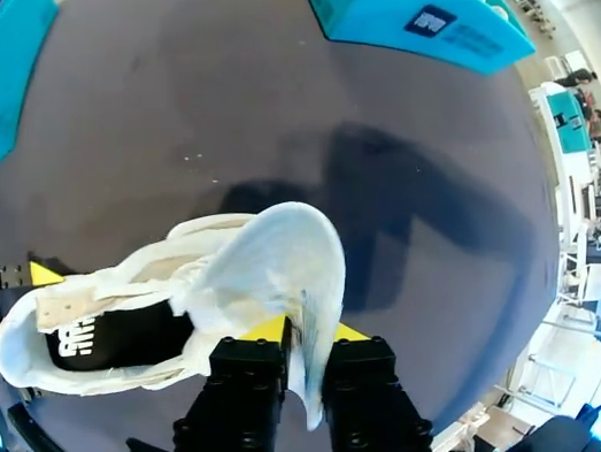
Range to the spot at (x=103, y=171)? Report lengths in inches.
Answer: 6.3 in
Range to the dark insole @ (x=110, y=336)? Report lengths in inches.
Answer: 5.7 in
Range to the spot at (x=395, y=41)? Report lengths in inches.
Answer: 8.7 in
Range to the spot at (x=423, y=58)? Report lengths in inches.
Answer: 9.9 in
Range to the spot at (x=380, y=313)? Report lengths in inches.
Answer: 8.9 in
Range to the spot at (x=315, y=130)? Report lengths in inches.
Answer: 8.3 in
